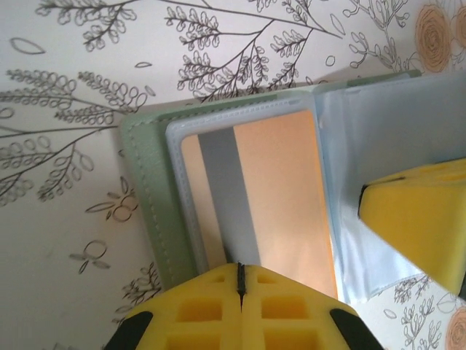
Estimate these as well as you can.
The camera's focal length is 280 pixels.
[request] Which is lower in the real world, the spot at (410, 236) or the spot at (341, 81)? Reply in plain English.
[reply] It's the spot at (341, 81).
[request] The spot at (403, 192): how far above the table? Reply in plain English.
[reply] It's 3.6 cm up.
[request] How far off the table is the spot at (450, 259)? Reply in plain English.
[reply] It's 5.2 cm up.
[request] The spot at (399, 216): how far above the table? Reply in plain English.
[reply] It's 3.5 cm up.
